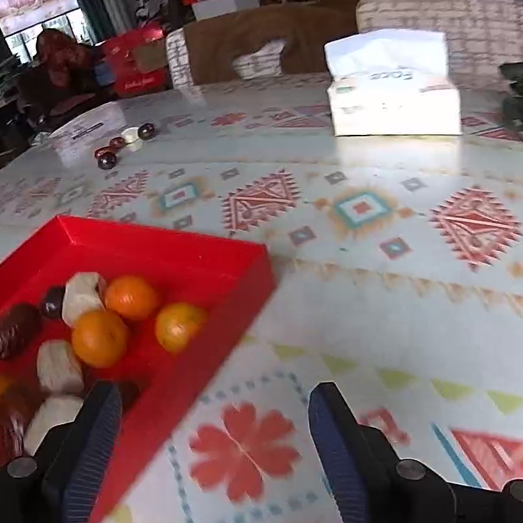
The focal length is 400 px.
If the tissue box seen at <396, 101> were pushed sideways toward the image's middle, would it go left or right?

Left.

Is it a mistake to try to cover the tissue box seen at <396, 101> with a cloth cut exactly to the outline of the orange seen at <100, 333>?

Yes.

If the left arm grips the tissue box seen at <396, 101> across its width and the right arm grips the orange seen at <100, 333> the same way, which arm's gripper is open wider, right arm or left arm?

Left arm.

